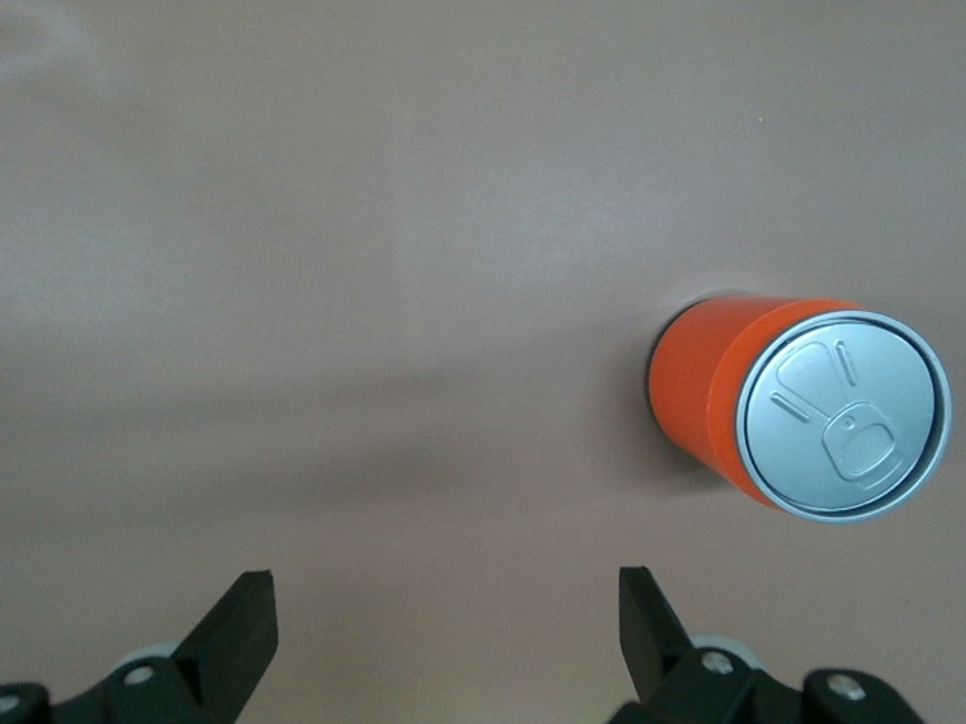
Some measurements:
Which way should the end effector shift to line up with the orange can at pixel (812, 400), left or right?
It's right for the orange can at pixel (812, 400).
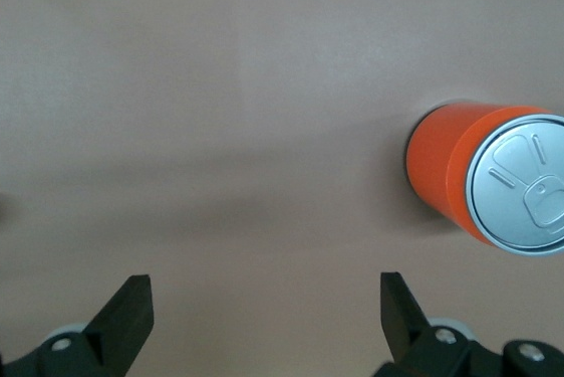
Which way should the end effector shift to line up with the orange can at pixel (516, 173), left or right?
It's right for the orange can at pixel (516, 173).
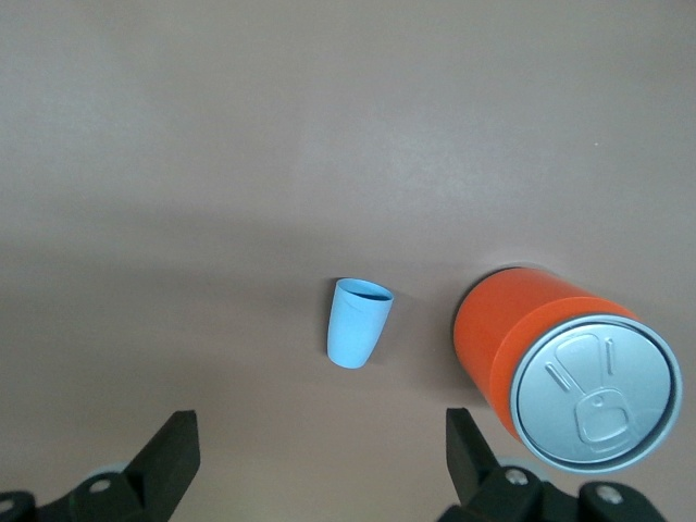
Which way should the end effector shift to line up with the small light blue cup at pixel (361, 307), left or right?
It's right for the small light blue cup at pixel (361, 307).
